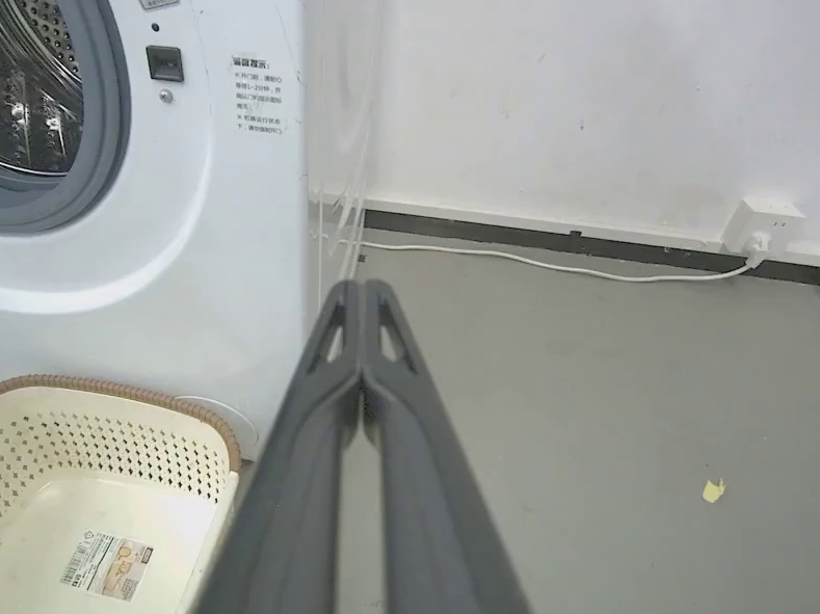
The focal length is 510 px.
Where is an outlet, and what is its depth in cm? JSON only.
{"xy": [764, 216], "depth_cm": 82.8}
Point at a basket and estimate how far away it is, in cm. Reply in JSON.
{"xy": [44, 541], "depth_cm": 53.4}
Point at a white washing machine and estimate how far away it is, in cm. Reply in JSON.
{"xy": [34, 86], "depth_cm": 64.6}
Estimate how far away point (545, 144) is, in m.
0.84
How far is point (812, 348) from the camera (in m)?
0.80
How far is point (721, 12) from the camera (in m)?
0.69
